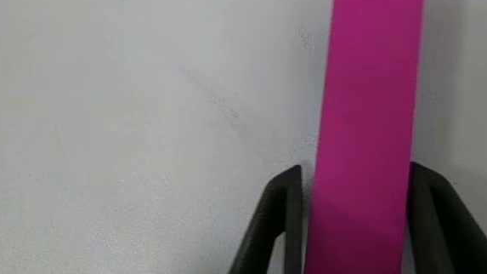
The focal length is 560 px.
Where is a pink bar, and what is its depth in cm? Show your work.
Pixel: (370, 92)
Opposite edges: (313, 184), (406, 192)
Size in the image = sqrt((406 - 313)^2 + (192 - 184)^2) = 93 px
Physical size ≈ 1.8 cm
Depth = focal length * physical size / size in the image = 560 * 1.8 / 93 = 10.8 cm
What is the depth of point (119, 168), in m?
0.129
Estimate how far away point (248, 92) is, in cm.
13.0
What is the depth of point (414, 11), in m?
0.112
